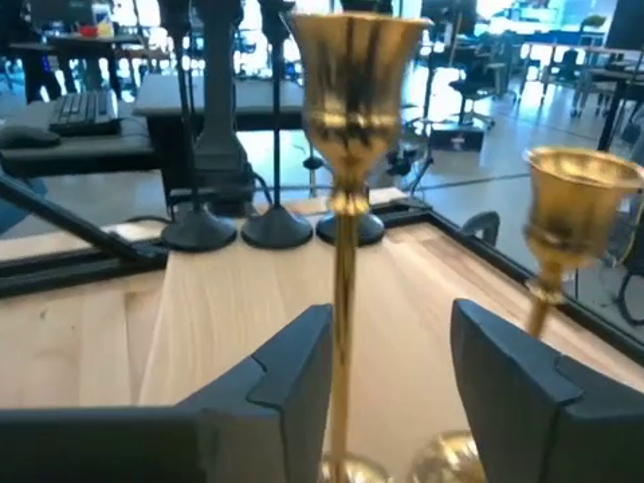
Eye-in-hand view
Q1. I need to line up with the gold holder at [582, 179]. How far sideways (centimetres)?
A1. 5.6 centimetres to the right

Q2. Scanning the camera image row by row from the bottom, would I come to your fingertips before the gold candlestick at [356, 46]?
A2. Yes

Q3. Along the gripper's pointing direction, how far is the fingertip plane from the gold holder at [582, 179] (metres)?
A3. 0.030 metres

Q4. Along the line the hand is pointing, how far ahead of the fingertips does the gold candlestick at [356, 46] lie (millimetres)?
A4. 6 millimetres

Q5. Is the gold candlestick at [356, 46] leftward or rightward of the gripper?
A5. Left

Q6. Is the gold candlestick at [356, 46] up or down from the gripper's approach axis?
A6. Up

